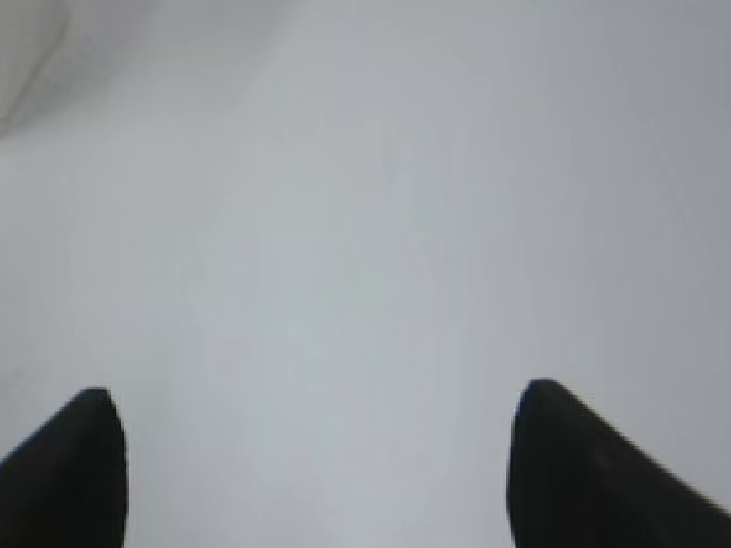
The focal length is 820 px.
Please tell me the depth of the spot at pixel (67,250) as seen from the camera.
36.2 cm.
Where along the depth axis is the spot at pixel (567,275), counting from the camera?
35.5 cm.
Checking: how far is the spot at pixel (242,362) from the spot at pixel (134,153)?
12.7 cm.
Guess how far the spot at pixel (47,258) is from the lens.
36.0 cm.
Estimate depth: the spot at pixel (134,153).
39.2 cm.
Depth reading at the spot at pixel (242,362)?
33.3 cm.
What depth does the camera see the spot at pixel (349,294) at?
35.0 cm.
